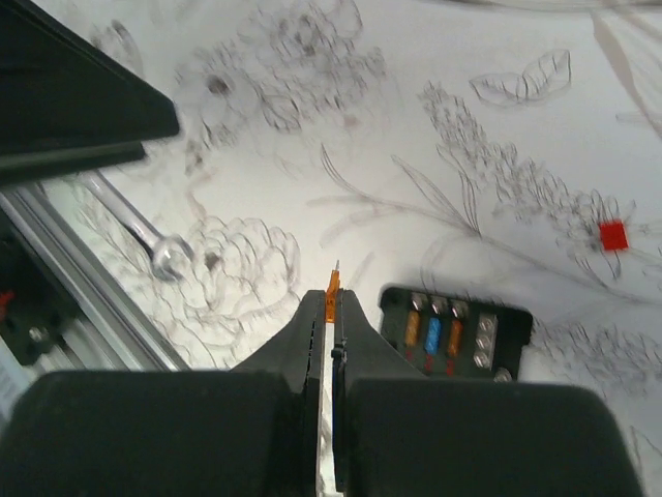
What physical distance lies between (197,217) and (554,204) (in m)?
0.268

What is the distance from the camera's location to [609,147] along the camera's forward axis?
25.8 centimetres

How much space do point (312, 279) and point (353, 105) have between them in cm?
13.7

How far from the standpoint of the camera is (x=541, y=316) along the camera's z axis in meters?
0.254

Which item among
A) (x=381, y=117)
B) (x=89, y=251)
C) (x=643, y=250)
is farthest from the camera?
(x=89, y=251)

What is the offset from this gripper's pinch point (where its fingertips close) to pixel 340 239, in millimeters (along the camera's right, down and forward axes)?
(10, -26, 150)

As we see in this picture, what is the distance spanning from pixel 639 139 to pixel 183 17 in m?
0.385

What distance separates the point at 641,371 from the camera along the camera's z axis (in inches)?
9.25

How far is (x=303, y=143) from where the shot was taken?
12.62 inches

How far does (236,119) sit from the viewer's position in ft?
1.121

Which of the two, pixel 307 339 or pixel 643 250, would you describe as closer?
pixel 307 339

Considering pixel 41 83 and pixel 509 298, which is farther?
pixel 509 298

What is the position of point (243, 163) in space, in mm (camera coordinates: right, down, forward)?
(-74, -72, 333)

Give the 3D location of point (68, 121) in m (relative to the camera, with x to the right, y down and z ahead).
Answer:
(-0.078, -0.038, 0.118)

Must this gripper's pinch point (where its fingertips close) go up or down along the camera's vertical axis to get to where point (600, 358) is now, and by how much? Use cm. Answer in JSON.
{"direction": "down", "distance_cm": 4.7}

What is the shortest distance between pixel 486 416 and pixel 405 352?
0.223 m

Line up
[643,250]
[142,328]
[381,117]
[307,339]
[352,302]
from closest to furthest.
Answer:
[307,339]
[352,302]
[643,250]
[381,117]
[142,328]

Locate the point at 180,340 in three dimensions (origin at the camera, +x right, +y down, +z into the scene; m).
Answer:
(-0.123, 0.071, 0.324)

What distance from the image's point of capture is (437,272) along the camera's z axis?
10.87 inches

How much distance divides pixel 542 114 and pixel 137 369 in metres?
0.361

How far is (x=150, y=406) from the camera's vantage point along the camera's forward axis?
0.033m

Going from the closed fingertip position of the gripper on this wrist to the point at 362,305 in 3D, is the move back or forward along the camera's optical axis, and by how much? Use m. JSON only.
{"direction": "forward", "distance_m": 0.138}

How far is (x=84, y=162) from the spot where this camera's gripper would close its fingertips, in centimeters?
12.1

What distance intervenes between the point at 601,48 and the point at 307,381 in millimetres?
312

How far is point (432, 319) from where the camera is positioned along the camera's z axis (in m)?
0.242

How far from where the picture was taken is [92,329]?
13.76 inches

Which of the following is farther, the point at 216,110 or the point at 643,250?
the point at 216,110
